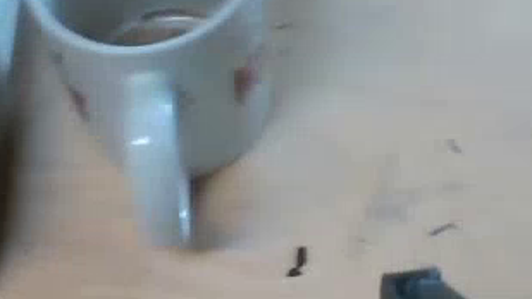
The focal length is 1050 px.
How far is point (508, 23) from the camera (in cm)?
44.2
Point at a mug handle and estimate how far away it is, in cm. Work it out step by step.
Pixel: (154, 155)
Opposite edges: (141, 75), (168, 245)
Apparent size = √((168 - 141)² + (245 - 75)²) = 172 px
True size ≈ 6.1 cm
Distance from the camera = focal length · true size / apparent size = 1050 · 6.1 / 172 = 37.2 cm
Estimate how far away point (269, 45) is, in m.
0.451
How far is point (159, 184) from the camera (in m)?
0.343
